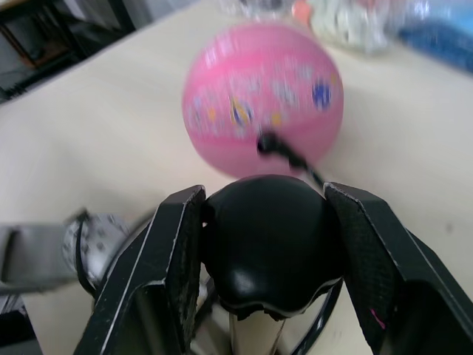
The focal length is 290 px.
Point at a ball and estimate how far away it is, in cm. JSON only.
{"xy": [263, 77], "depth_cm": 26.6}
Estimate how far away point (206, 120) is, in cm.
29.5
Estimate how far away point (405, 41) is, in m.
0.491
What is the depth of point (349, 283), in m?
0.078
